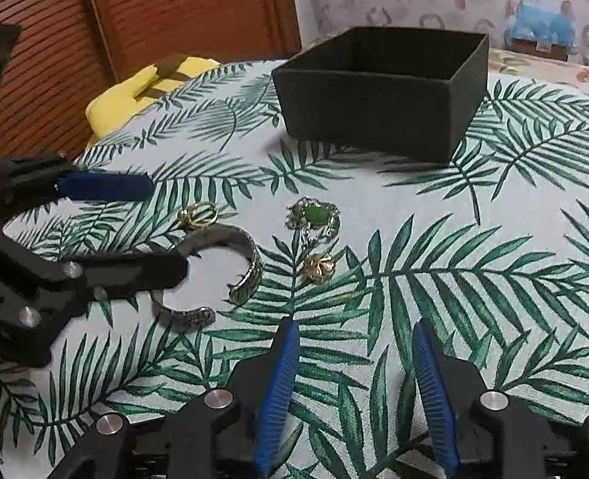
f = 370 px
(1) Which is farther from the spot the photo was taken from, the spot at [286, 328] or the spot at [348, 12]?
Solution: spot at [348, 12]
(2) The spot at [449, 94] is how far from the camera (cm)? Leave out the unit.
Solution: 18.0
(3) How far from the spot at [482, 438] is the spot at [348, 12] (cm)? Leave out the unit.
Solution: 243.6
(4) How far back from the lens is the spot at [427, 325] (cm)? Leave out the unit.
Solution: 11.3
